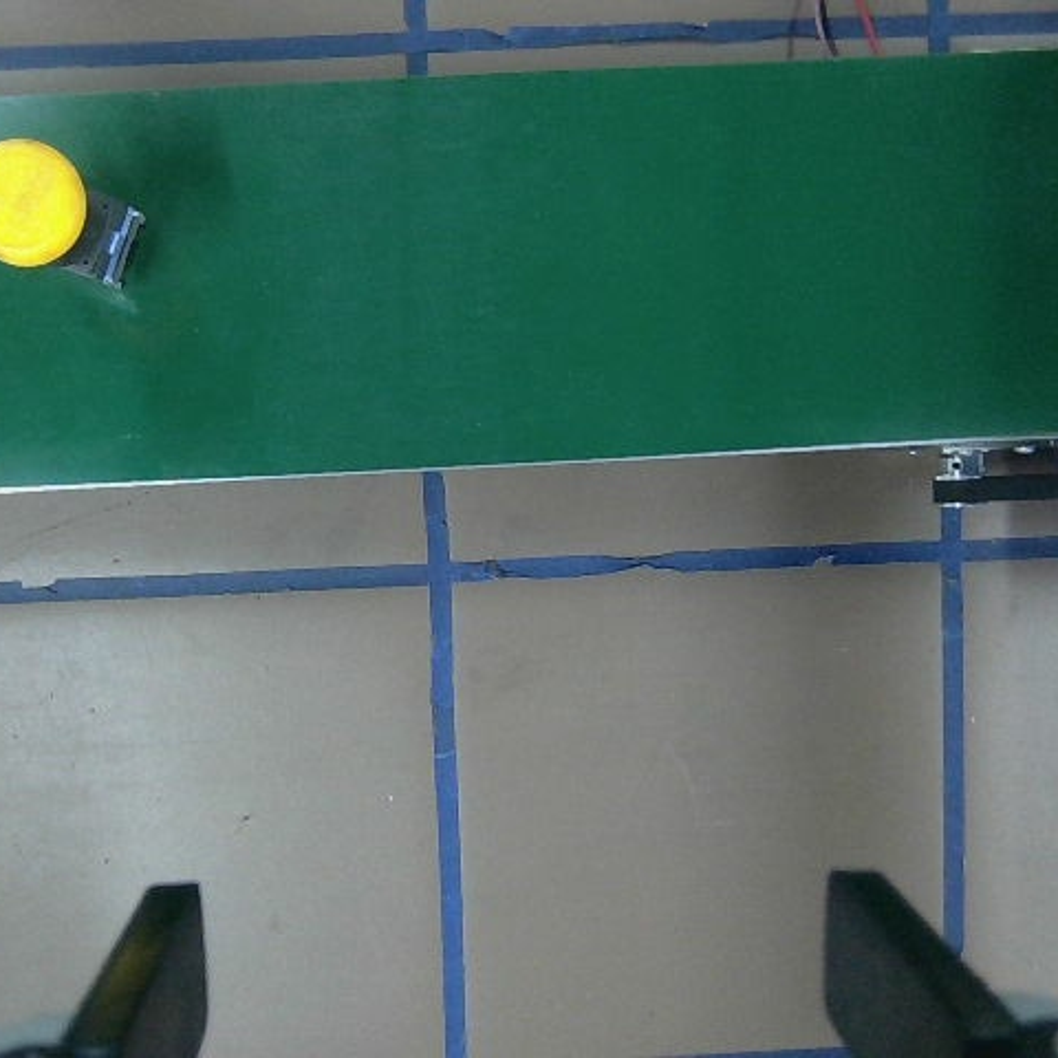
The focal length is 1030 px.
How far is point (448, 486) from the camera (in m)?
0.471
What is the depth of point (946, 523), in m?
0.477
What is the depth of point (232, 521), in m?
0.471
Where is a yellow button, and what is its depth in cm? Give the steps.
Location: (23, 192)
Endpoints: (23, 139), (23, 265)
Size in the image = 265 − 139 = 126 px
True size ≈ 4.3 cm
Depth = focal length × true size / size in the image = 1030 × 4.3 / 126 = 35.2 cm
